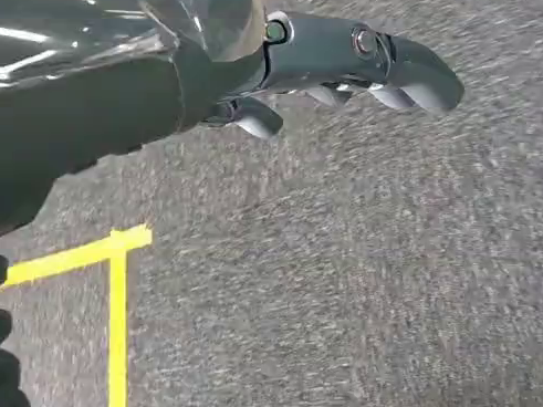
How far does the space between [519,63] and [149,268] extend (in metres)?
0.629

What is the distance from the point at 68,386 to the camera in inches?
33.26

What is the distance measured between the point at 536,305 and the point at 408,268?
15.7cm

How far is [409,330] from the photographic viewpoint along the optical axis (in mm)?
561

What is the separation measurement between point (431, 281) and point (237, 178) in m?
0.341

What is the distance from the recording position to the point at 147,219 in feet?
2.734

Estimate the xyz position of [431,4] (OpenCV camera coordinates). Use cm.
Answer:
(22.5, -27.9, 64.3)

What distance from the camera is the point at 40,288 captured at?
0.935m

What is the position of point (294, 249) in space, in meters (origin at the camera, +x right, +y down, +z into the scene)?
(0.035, 0.065, 0.672)

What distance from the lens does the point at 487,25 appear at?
0.594 m

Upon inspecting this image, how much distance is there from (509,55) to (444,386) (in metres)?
0.420

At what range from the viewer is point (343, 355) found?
600 mm

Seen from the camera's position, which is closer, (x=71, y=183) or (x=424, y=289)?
(x=424, y=289)

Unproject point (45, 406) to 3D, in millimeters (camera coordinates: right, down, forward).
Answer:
(-379, 347, 864)

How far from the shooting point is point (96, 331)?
0.838 meters

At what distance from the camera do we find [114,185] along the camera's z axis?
89.2 cm

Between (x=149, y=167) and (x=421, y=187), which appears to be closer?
(x=421, y=187)

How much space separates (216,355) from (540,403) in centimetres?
43.7

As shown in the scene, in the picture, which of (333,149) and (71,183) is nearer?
(333,149)

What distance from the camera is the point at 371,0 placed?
2.283 feet
